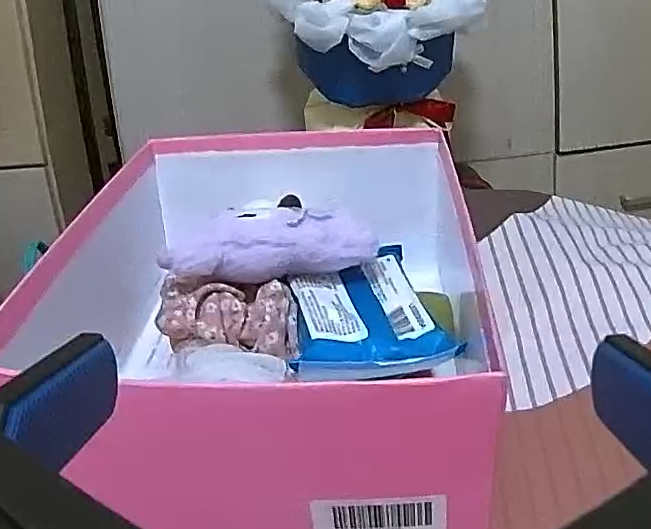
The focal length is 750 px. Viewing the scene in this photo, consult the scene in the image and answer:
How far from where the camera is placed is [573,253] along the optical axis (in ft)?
1.716

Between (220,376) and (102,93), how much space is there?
932mm

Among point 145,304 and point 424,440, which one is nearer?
point 424,440

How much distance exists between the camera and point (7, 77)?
118.2 centimetres

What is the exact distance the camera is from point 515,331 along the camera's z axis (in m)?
0.454

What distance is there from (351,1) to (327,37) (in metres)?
0.051

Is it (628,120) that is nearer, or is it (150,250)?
(150,250)

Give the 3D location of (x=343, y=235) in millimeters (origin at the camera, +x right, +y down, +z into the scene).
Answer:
(10, -15, 396)

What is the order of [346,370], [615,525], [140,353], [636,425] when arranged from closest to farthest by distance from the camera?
[615,525], [636,425], [346,370], [140,353]

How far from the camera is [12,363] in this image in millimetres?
300

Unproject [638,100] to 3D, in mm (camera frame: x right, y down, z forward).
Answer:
(528, -267, 1159)

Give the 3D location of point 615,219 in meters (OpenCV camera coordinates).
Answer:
(0.259, -0.036, 0.633)

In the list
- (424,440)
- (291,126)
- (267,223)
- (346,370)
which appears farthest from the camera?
(291,126)

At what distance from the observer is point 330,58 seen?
856 millimetres

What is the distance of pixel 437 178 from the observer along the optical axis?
0.497 metres

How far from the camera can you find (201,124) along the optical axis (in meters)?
1.130

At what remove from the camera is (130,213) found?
1.525ft

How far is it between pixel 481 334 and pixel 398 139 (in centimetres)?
22.8

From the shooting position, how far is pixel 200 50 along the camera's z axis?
1.080 meters

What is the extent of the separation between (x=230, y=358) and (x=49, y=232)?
106.8 cm

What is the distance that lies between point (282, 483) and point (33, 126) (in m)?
1.127

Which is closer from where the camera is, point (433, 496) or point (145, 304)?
point (433, 496)

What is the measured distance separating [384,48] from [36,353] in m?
0.601
